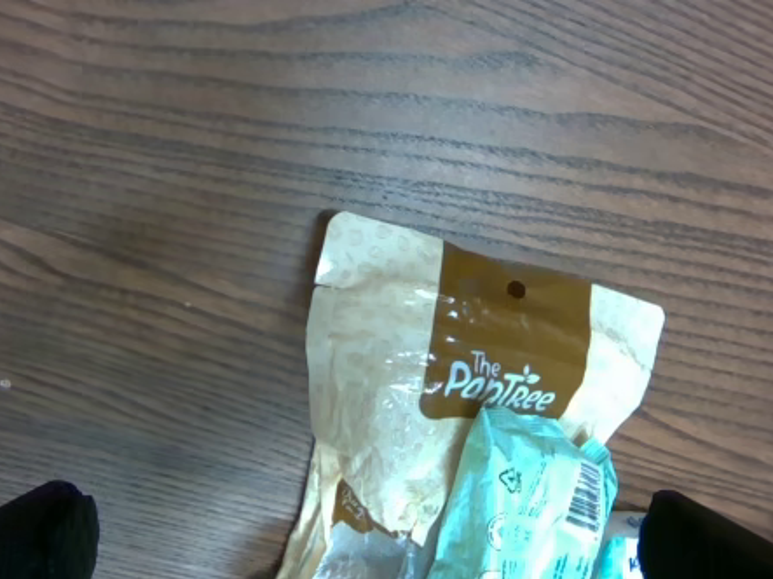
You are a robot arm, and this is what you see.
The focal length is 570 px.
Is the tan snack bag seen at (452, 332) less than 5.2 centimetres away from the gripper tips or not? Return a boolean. False
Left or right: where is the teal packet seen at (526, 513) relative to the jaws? Hmm, right.
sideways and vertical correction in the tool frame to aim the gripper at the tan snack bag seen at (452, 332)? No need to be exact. The gripper should go 3 centimetres right and 2 centimetres down.
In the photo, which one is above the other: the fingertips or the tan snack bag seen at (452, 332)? In the photo, the tan snack bag seen at (452, 332) is above the fingertips.
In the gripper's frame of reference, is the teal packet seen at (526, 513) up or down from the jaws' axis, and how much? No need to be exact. The up/down move of the end effector in its own frame that lines it up with the teal packet seen at (526, 513) is 8 centimetres down.
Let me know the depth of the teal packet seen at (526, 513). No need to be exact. Roughly 20 centimetres from the viewpoint.
